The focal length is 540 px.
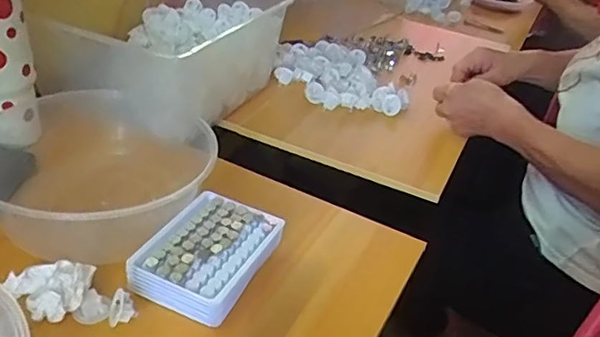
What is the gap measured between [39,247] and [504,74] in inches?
28.16

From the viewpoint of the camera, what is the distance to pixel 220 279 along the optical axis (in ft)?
1.596

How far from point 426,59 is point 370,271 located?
608mm

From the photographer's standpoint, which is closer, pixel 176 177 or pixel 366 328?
pixel 366 328

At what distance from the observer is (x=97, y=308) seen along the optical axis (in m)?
0.485

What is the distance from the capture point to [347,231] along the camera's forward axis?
631 millimetres

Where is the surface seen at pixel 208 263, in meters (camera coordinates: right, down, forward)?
(-0.084, 0.087, 0.498)

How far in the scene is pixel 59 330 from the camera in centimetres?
46.4

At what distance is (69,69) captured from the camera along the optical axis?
0.742 meters

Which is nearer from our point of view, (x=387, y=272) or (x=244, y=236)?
(x=244, y=236)

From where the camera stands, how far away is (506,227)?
0.815 metres

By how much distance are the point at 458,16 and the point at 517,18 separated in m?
0.304

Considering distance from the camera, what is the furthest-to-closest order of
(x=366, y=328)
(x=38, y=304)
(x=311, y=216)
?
(x=311, y=216) → (x=366, y=328) → (x=38, y=304)

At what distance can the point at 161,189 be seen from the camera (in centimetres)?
63.7

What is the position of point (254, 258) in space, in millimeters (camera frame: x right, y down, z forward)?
(-43, 86, 515)

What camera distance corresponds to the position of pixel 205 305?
18.40 inches

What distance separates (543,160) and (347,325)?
328 mm

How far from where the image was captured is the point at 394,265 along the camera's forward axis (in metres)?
0.601

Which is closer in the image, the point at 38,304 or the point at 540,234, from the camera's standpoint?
the point at 38,304

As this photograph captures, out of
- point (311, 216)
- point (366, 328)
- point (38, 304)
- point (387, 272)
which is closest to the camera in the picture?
point (38, 304)

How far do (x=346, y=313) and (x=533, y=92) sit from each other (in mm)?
590

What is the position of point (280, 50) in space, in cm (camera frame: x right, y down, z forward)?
(-3.4, -21.0, 96.5)

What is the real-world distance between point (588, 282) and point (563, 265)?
1.48 inches
